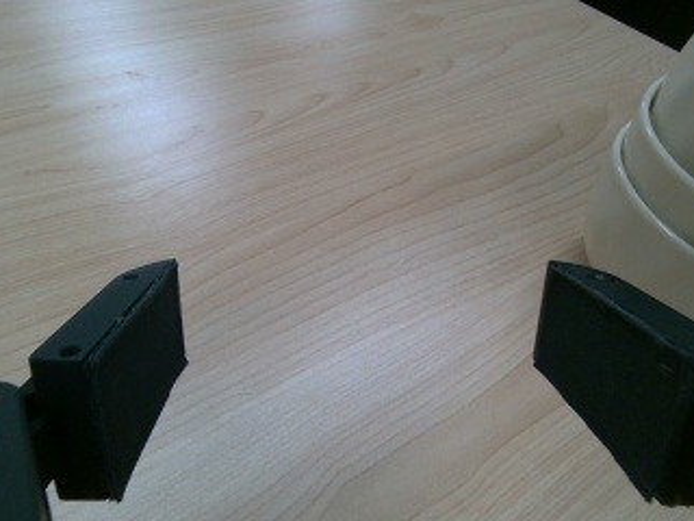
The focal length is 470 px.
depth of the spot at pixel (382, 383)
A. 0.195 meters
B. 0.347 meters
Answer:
A
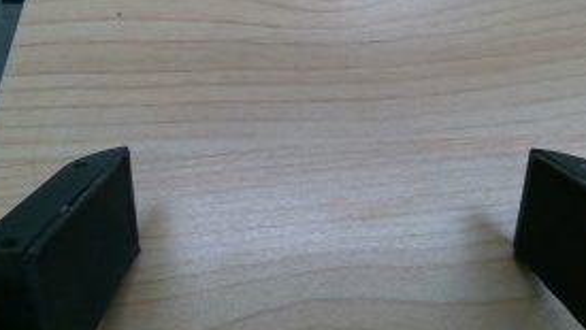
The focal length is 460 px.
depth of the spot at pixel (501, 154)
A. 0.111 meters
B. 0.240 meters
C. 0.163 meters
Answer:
A
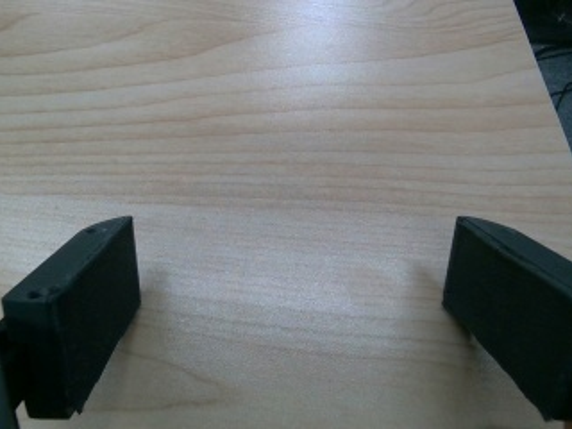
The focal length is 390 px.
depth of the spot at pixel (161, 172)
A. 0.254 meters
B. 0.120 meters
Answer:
B
